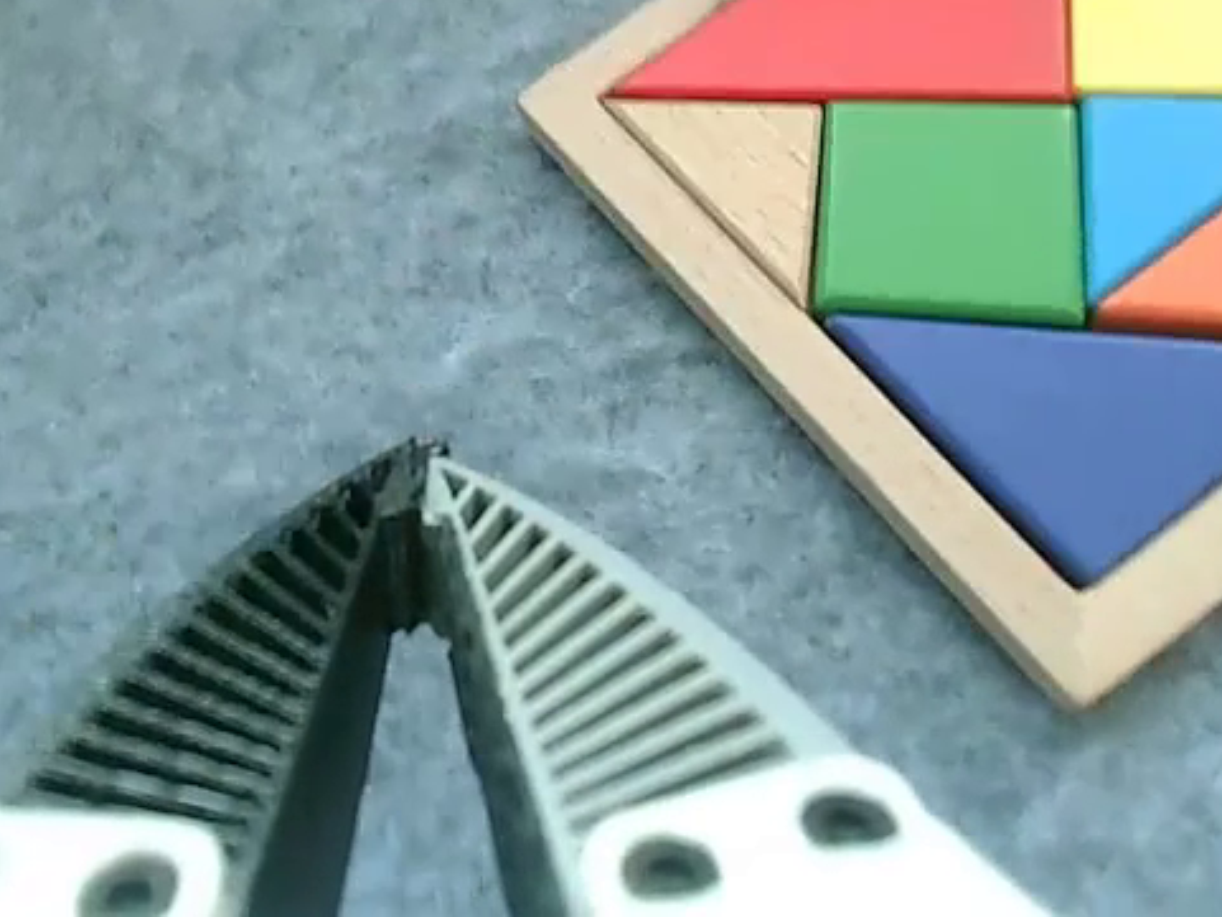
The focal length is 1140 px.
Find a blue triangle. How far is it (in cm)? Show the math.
Location: (1088, 435)
Edges: (1048, 557), (1064, 332)
Size in the image = sqrt((1064 - 1048)^2 + (557 - 332)^2) = 226 px
Actual size ≈ 3.1 cm
Depth = focal length * actual size / size in the image = 1140 * 3.1 / 226 = 15.6 cm
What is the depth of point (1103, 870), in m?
0.139
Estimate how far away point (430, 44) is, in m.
0.211
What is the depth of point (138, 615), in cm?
17.8
